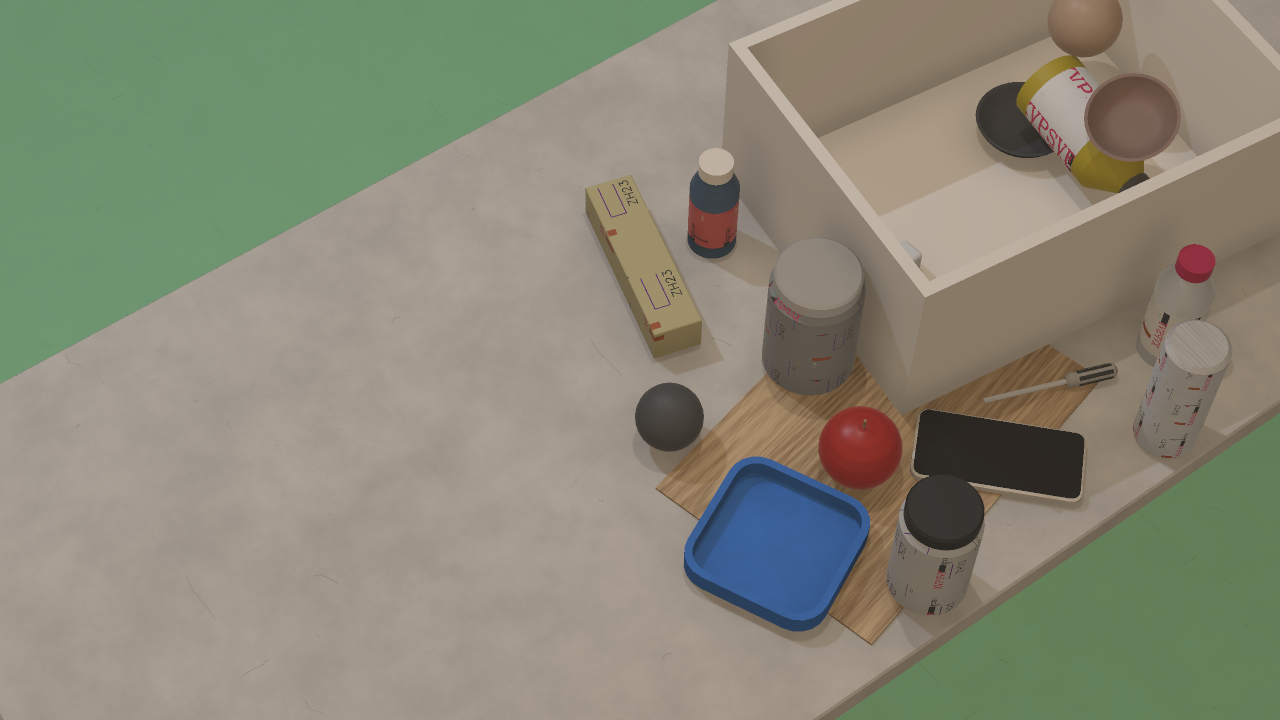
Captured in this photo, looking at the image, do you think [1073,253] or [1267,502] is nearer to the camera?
[1073,253]

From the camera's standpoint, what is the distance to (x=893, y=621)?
1.71 meters

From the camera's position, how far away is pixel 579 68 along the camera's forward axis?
2.93 metres

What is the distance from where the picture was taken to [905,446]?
1801mm

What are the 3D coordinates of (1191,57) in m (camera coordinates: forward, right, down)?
(1.918, 0.488, -0.268)

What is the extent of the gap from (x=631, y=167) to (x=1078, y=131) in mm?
399

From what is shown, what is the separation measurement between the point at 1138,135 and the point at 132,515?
0.91 metres

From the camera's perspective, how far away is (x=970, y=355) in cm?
179.8

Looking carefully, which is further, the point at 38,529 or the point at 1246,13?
the point at 1246,13

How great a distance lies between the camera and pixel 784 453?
1796 mm

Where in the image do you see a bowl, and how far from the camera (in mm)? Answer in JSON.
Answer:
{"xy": [1132, 117], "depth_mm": 1870}

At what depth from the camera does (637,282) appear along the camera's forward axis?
1.85m

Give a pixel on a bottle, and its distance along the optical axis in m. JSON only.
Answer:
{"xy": [1065, 125], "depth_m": 1.894}

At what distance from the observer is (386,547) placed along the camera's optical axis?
1.75 meters

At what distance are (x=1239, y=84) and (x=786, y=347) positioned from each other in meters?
0.47

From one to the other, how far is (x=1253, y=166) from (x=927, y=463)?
36.8 cm

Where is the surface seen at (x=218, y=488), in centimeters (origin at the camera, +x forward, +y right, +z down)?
(177.5, -34.5, 10.5)

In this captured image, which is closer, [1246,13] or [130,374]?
[130,374]

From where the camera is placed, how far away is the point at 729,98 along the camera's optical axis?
1872 millimetres
